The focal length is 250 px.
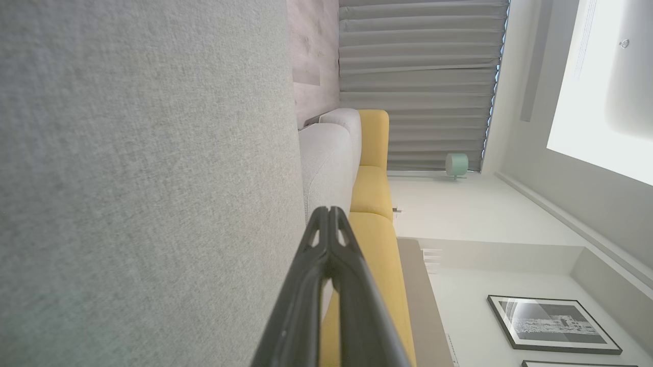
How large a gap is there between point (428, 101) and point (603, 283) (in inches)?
103.34

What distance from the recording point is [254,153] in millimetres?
225

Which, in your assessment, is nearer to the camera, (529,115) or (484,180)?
(529,115)

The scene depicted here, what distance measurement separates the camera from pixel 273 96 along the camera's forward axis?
0.272 meters

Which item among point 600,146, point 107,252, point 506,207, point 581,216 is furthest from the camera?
point 506,207

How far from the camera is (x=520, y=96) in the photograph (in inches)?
116.97

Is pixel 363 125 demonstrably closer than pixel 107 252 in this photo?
No

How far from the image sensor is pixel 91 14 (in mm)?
93

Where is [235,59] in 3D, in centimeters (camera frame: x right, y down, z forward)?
(-7.1, -10.7, 19.3)

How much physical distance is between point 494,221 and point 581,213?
729 mm

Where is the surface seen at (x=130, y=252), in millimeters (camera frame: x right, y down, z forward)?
(-93, 27, 115)

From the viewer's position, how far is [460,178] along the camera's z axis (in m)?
3.326

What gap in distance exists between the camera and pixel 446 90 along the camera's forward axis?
3.261 m

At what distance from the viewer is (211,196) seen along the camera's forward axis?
0.169 meters

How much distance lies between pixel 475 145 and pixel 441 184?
0.861 meters

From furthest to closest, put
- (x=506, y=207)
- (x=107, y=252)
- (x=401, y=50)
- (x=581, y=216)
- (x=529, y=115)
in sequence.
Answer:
(x=401, y=50)
(x=529, y=115)
(x=506, y=207)
(x=581, y=216)
(x=107, y=252)

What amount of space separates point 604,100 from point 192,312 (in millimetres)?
2957

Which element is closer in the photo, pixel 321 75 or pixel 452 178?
pixel 321 75

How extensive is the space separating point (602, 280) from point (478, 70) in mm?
2643

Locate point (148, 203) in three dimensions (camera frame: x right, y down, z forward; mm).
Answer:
(-89, 4, 123)

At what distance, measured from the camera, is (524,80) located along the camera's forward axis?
2904 millimetres

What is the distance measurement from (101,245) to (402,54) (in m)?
3.753

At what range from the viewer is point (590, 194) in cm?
199.5
